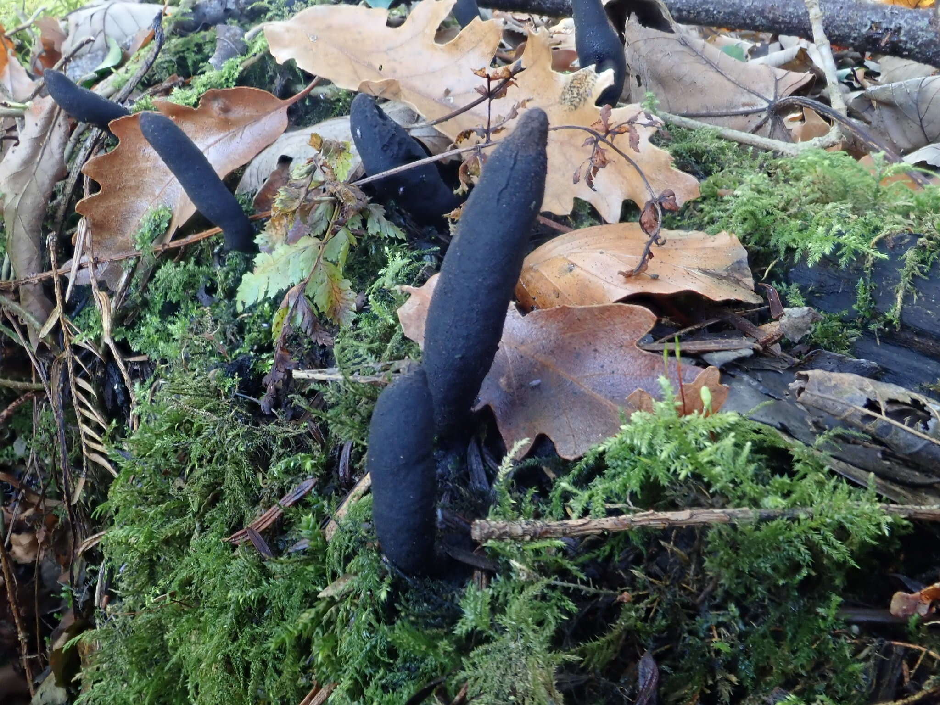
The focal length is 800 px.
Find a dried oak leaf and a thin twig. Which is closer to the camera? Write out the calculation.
Dried oak leaf: pixel (571, 370), depth ≈ 17.6 cm
Thin twig: pixel (752, 138), depth ≈ 24.2 cm
Depths: 17.6 < 24.2
Answer: dried oak leaf
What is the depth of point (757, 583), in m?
0.145
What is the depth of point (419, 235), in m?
0.221
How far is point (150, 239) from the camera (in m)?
0.238
